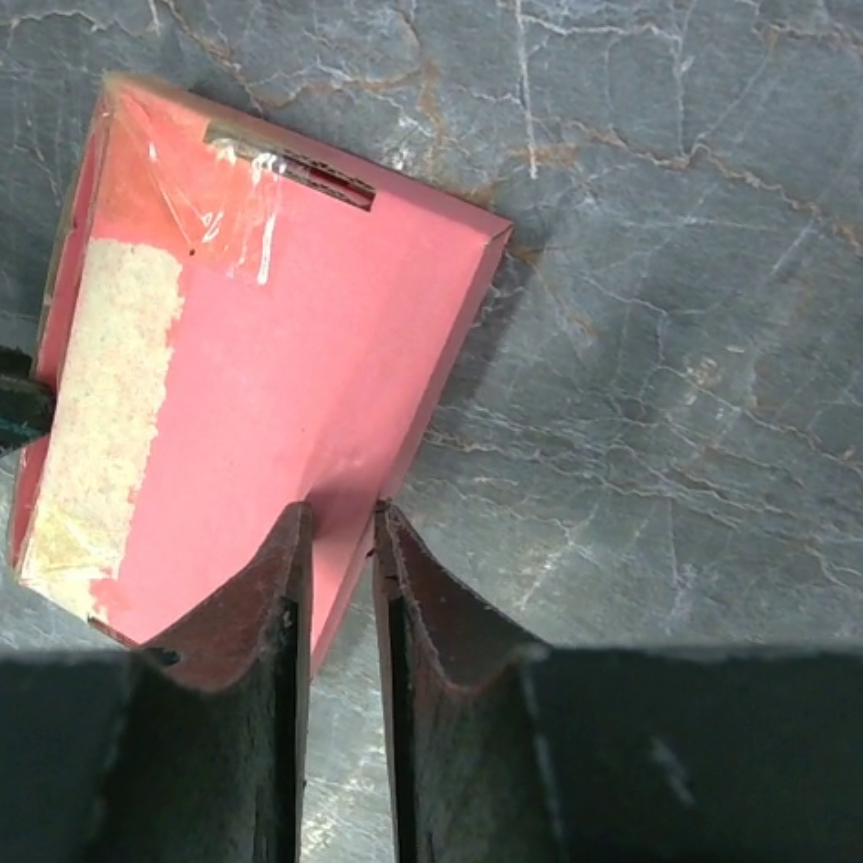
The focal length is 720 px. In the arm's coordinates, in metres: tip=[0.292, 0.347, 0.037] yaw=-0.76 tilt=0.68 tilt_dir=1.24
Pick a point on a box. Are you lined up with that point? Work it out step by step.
Box: at (261, 296)
Going straight down, the gripper lands at: (343, 520)
Gap right in the picture ≈ -0.014 m
Gap up in the picture ≈ 0.046 m
Picture right, in the arm's axes = (cos(yaw), sin(yaw)) = (cos(-0.76), sin(-0.76)) = (0.725, -0.689)
Picture up, in the arm's axes = (-sin(yaw), cos(yaw)) = (0.689, 0.725)
Move = gap right * picture right + gap up * picture up = -0.014 * (0.725, -0.689) + 0.046 * (0.689, 0.725) = (0.022, 0.043) m
New position = tip + move = (0.292, 0.347) + (0.022, 0.043) = (0.314, 0.390) m
Length of the move = sqrt(0.022^2 + 0.043^2) = 0.048 m
Lined up (within 0.02 m)? 0.048 >= 0.02, so no
